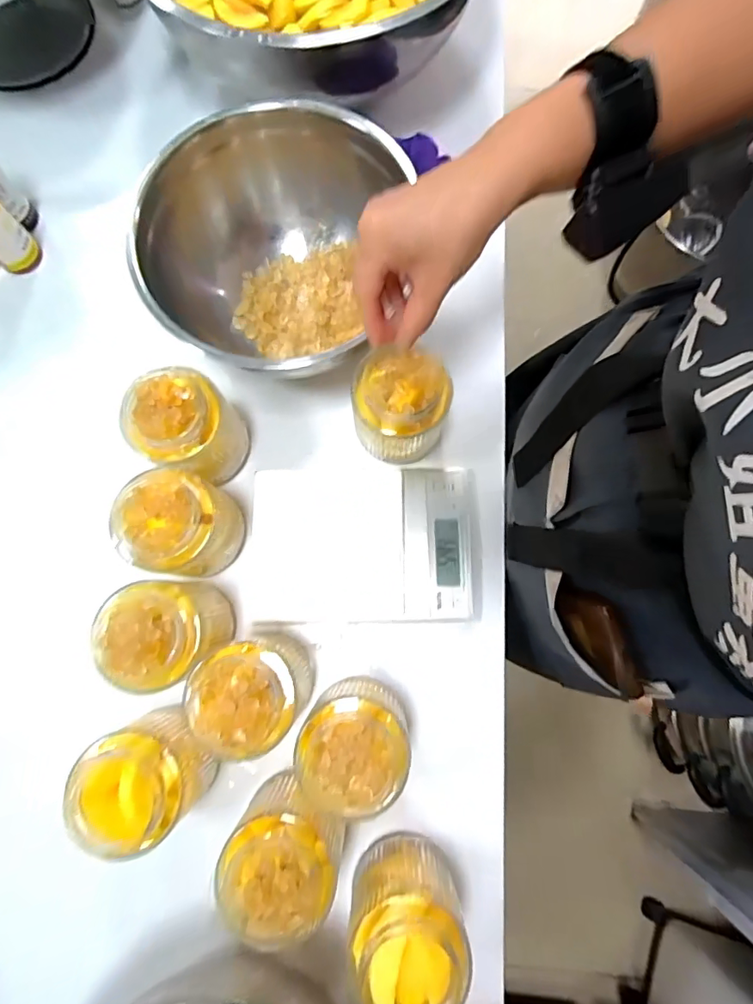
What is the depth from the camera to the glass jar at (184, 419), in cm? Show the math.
Edge pixels: (120, 425), (247, 426)
Actual size parallel to the image plane ≈ 11.6 cm
Apparent size = sqrt((247 - 120)^2 + (426 - 425)^2) = 127 px
Focal length ≈ 490 px
Depth = focal length * actual size / apparent size = 490 * 11.6 / 127 = 44.8 cm
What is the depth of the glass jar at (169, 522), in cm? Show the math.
Edge pixels: (109, 522), (245, 522)
Actual size parallel to the image plane ≈ 12.0 cm
Apparent size = 245 - 109 = 136 px
Depth = focal length * actual size / apparent size = 490 * 12.0 / 136 = 43.2 cm
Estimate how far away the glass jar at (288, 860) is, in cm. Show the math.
Edge pixels: (279, 772), (279, 950)
Actual size parallel to the image plane ≈ 13.7 cm
Apparent size = 950 - 772 = 178 px
Depth = focal length * actual size / apparent size = 490 * 13.7 / 178 = 37.7 cm
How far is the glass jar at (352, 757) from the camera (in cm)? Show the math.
Edge pixels: (352, 677), (352, 820)
Actual size parallel to the image plane ≈ 11.6 cm
Apparent size = 820 - 677 = 143 px
Depth = focal length * actual size / apparent size = 490 * 11.6 / 143 = 39.7 cm
